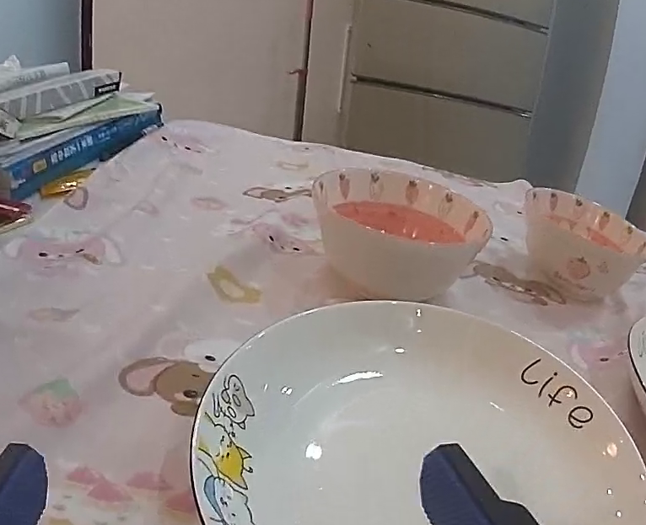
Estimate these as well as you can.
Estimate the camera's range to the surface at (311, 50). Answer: 1.512 meters
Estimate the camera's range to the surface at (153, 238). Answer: 0.356 meters
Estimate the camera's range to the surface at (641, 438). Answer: 0.254 meters
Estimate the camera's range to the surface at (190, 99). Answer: 1.798 meters
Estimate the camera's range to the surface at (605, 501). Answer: 0.194 meters
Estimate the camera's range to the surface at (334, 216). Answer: 0.304 meters
